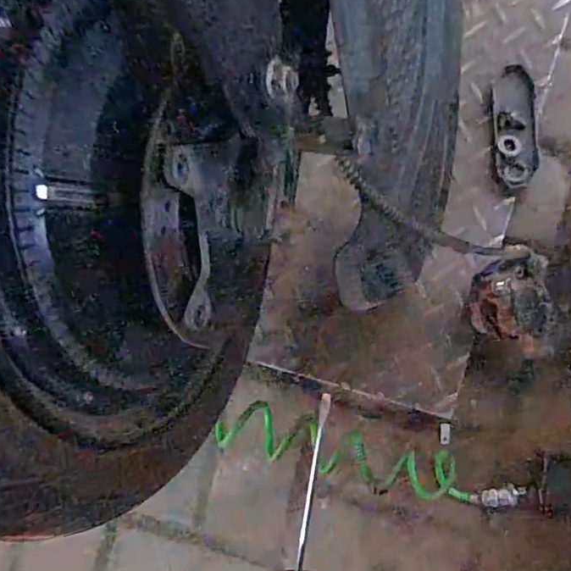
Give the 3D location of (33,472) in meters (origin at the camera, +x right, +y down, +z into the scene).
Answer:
(-0.128, 0.099, 0.289)

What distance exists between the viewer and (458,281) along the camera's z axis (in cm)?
56.6

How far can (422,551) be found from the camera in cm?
55.6

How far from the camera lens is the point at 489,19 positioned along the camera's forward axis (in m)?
0.62

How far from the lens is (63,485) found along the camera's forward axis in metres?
0.30

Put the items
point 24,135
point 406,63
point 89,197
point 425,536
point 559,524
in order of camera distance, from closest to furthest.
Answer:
point 24,135
point 89,197
point 406,63
point 559,524
point 425,536

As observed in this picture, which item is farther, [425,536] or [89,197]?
[425,536]

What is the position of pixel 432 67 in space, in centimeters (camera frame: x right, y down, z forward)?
(10.3, -14.4, 38.8)

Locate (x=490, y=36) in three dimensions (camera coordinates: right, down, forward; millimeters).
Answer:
(227, -263, 616)

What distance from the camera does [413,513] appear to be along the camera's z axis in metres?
0.56

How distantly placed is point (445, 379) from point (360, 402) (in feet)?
0.31

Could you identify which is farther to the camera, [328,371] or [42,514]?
[328,371]

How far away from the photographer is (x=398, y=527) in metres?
0.57

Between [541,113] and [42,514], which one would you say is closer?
[42,514]

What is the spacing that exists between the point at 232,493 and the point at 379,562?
18.9 centimetres

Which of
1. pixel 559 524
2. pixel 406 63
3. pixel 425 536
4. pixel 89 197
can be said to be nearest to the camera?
pixel 89 197

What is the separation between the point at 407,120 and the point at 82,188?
216 mm

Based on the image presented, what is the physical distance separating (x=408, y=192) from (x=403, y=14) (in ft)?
0.39

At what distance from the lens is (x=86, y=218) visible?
31.3 cm

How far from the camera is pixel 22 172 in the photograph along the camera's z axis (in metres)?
0.28

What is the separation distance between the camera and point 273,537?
60.1cm

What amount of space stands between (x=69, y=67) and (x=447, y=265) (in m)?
0.40

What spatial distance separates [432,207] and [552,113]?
9.33 inches
